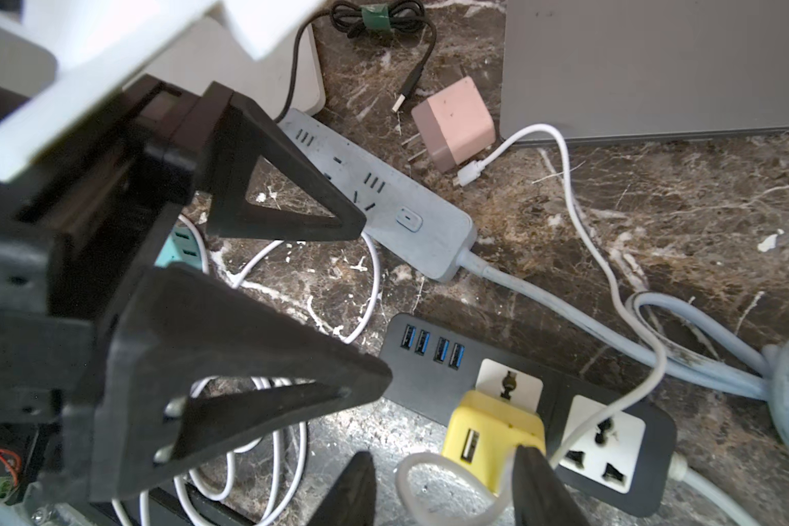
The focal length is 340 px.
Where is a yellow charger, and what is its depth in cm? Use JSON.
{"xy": [490, 425], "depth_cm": 14.3}
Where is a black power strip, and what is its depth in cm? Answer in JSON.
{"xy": [439, 361], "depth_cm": 19.9}
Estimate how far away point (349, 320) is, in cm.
25.2
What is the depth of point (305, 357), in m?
0.098
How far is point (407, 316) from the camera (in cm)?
20.8
